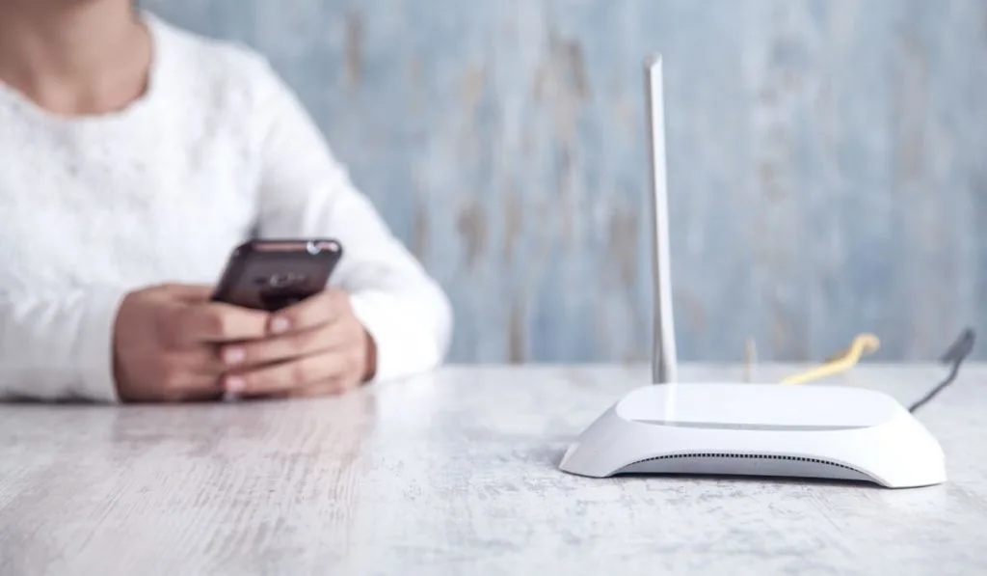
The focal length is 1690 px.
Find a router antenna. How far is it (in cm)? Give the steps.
Pixel: (659, 235)
Edge pixels: (656, 54), (665, 380)
Apparent span = sqrt((665 - 656)**2 + (380 - 54)**2) = 326 px
Physical span ~ 16.0 cm
Depth = focal length * physical span / apparent span = 1690 * 16.0 / 326 = 82.9 cm
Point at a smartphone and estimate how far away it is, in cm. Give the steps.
Pixel: (277, 272)
Edge pixels: (213, 291), (341, 255)
Apparent span = sqrt((341 - 213)**2 + (291 - 255)**2) = 133 px
Physical span ~ 7.7 cm
Depth = focal length * physical span / apparent span = 1690 * 7.7 / 133 = 97.8 cm
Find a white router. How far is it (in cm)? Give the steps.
Pixel: (740, 406)
Edge pixels: (654, 343), (936, 483)
Apparent span = sqrt((936 - 654)**2 + (483 - 343)**2) = 315 px
Physical span ~ 13.6 cm
Depth = focal length * physical span / apparent span = 1690 * 13.6 / 315 = 73.0 cm
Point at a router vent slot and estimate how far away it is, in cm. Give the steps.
Pixel: (746, 456)
Edge pixels: (633, 462), (861, 472)
Apparent span = sqrt((861 - 633)**2 + (472 - 462)**2) = 228 px
Physical span ~ 9.7 cm
Depth = focal length * physical span / apparent span = 1690 * 9.7 / 228 = 71.9 cm
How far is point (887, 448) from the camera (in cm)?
71.7
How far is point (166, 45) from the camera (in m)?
1.296
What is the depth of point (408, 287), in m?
1.170
